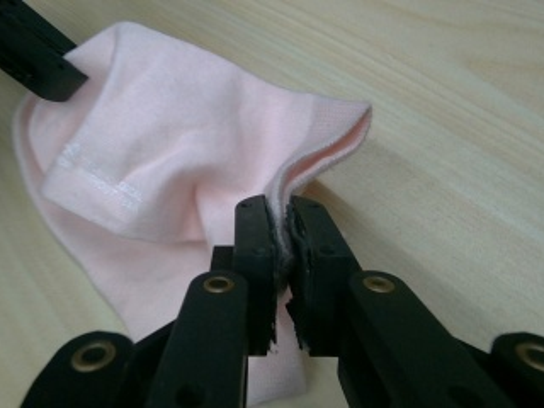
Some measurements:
Judging by eye, the surface at x=152, y=250 is 142mm from the camera.
Measured from the camera, the farther of the surface at x=463, y=281 and the surface at x=357, y=39 is the surface at x=357, y=39.
The z-distance from the camera to the surface at x=252, y=113 is 119mm.
The photo places the surface at x=534, y=281 at a depth of 126mm.
Measured from the camera, the surface at x=201, y=123 is 114mm away.
Looking through the camera, the surface at x=509, y=94 is about 150mm away.
